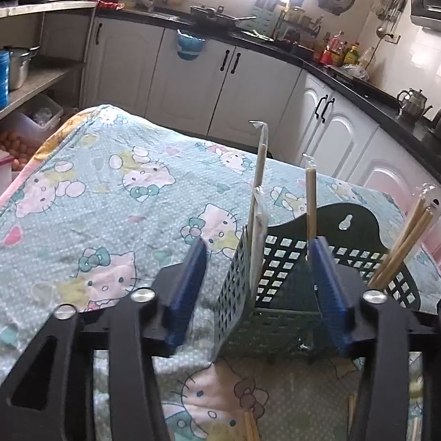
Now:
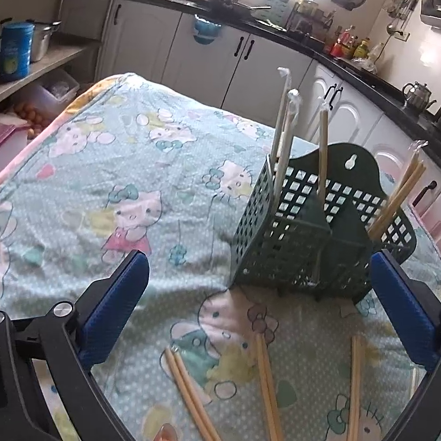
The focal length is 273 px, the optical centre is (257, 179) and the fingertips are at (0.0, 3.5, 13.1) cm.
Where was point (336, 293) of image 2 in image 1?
[332, 355]
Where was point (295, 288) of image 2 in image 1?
[287, 355]
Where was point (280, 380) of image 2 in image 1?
out of view
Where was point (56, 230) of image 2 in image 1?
[27, 307]
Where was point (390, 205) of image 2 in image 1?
[392, 260]
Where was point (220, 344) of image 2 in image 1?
[206, 425]
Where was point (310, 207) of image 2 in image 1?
[298, 273]
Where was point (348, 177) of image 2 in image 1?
[343, 238]
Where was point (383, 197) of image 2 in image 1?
[384, 251]
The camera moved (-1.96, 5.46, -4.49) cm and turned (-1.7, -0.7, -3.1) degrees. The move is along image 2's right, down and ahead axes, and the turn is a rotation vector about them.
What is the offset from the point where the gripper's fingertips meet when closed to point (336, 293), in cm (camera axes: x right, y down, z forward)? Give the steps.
Same point in image 1: (332, 355)
Lens distortion: too large to triangulate
Depth by eye ≈ 30.3 cm
Right of the camera ≈ 9.7 cm
Down from the camera ≈ 14.0 cm
Offset = (right, down, depth) - fingertips = (9.7, 14.0, 30.3) - (0.0, 3.5, 13.1) = (9.7, 10.5, 17.2) cm
Between the fingers? no
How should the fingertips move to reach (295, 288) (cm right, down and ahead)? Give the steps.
Same point in image 1: (287, 355)
Lens distortion: too large to triangulate
Depth by eye ≈ 28.7 cm
Right of the camera ≈ 4.4 cm
Down from the camera ≈ 12.2 cm
Offset = (right, down, depth) - fingertips = (4.4, 12.2, 28.7) - (0.0, 3.5, 13.1) = (4.4, 8.7, 15.6) cm
Between the fingers? no
